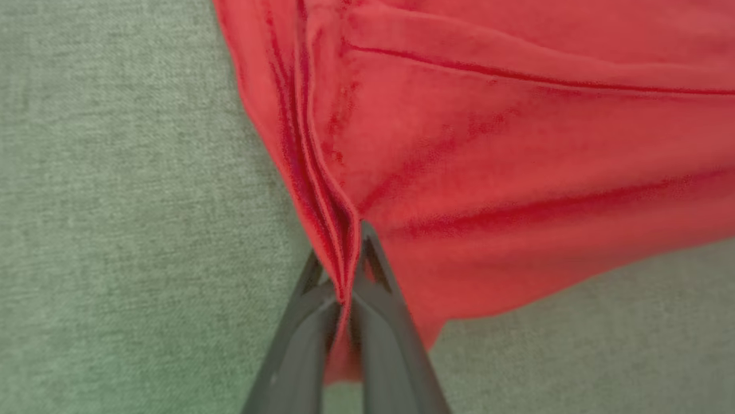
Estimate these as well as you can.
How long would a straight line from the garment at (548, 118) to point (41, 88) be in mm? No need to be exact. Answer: 155 millimetres
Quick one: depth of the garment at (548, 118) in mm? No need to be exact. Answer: 135 millimetres
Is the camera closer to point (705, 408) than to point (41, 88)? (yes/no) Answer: no
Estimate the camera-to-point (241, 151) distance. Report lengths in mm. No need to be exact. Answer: 107 millimetres
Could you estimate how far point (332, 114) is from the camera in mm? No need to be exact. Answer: 116 millimetres
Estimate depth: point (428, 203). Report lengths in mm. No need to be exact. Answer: 118 millimetres
